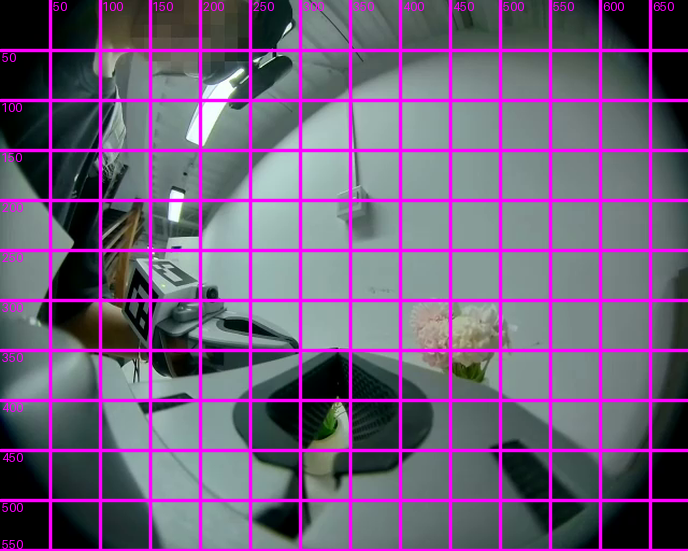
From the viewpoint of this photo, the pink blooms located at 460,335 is 0.11 metres away.
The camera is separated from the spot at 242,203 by 1.20 metres.
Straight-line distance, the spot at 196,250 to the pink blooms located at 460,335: 3.95 metres.
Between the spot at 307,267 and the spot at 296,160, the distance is 0.63 metres.
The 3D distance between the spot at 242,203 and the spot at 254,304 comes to 0.93 metres.
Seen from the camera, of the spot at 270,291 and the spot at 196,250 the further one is the spot at 196,250.
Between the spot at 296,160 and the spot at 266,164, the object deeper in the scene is the spot at 266,164.
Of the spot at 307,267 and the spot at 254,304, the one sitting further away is the spot at 254,304.
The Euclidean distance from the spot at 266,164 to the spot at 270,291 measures 1.01 metres.
